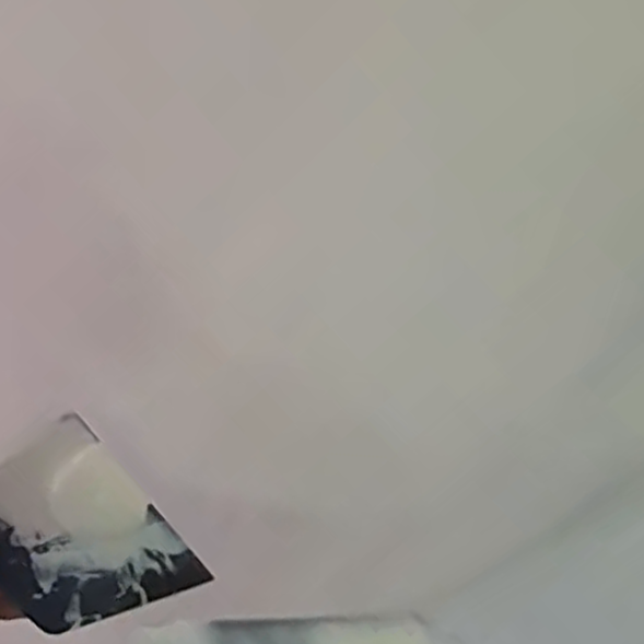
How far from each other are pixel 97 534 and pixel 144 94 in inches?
12.23

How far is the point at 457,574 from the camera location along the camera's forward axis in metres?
0.69

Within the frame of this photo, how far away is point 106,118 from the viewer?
602mm

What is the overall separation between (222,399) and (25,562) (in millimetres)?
303

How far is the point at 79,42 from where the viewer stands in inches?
22.24

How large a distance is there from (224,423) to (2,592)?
1.016 feet

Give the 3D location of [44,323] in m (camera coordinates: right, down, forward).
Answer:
(-0.234, 0.001, 0.691)

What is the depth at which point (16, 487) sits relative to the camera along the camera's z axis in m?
0.39

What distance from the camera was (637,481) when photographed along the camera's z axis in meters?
0.58

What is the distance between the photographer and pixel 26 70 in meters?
0.59

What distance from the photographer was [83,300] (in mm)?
681

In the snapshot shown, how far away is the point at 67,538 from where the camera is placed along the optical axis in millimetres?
417

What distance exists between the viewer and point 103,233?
655 mm

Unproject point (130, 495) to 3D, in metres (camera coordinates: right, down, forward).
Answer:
(-0.096, 0.087, 0.412)

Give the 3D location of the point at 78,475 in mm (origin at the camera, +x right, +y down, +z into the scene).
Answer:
(-118, 74, 394)
